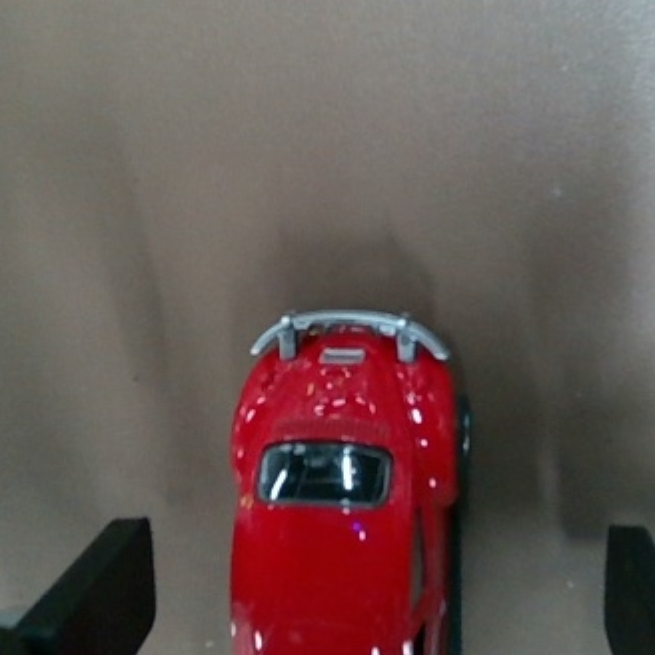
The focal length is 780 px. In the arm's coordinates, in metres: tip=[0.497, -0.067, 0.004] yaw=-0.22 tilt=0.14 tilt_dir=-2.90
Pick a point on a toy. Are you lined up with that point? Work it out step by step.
Toy: at (350, 420)
Spot straight below the gripper: (387, 544)
Offset right in the image ≈ -0.001 m
Offset up in the image ≈ 0.038 m
Image right, in the arm's axes = (cos(yaw), sin(yaw)) = (cos(-0.22), sin(-0.22)) = (0.976, -0.218)
Image up, in the arm's axes = (-sin(yaw), cos(yaw)) = (0.218, 0.976)
Move = offset right × image right + offset up × image up = -0.001 × (0.976, -0.218) + 0.038 × (0.218, 0.976) = (0.007, 0.037) m
Goal = tip + move = (0.497, -0.067) + (0.007, 0.037) = (0.504, -0.030) m
Distance to move = √(0.007² + 0.037²) = 0.038 m
Lined up (within 0.02 m)? 0.038 ≥ 0.02, so no
